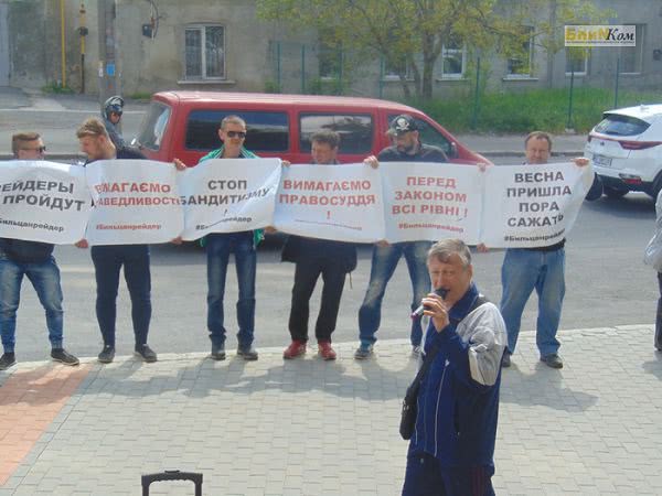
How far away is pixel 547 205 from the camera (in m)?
9.07

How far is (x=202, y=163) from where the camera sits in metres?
9.15

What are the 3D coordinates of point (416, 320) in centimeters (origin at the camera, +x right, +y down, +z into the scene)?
(66, 56, 863)

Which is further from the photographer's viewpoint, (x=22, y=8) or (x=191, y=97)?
(x=22, y=8)

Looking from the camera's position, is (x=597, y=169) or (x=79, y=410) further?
(x=597, y=169)

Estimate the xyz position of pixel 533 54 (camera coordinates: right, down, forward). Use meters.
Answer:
(6.60, -6.32, 36.34)

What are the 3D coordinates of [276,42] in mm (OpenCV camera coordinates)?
(-1667, -6279, 34000)

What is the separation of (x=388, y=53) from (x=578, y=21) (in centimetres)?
706

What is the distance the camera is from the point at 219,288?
8.80m

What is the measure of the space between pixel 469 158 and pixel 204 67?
67.4 ft

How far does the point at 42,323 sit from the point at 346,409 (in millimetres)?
3688

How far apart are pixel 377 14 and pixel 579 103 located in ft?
22.9

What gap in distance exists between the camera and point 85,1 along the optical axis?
109 feet

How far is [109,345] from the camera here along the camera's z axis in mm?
8812

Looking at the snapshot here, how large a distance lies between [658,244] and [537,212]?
41.1 inches

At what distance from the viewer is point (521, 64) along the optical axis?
3434cm

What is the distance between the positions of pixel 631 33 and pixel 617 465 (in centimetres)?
3118

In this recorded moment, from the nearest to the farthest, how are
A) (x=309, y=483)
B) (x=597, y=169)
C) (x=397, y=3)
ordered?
(x=309, y=483), (x=597, y=169), (x=397, y=3)

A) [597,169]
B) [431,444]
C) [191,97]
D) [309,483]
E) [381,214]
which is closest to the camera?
[431,444]

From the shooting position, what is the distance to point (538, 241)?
884cm

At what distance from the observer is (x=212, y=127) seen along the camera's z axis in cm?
1370

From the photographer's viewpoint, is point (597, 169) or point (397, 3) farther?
point (397, 3)

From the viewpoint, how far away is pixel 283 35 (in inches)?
1344
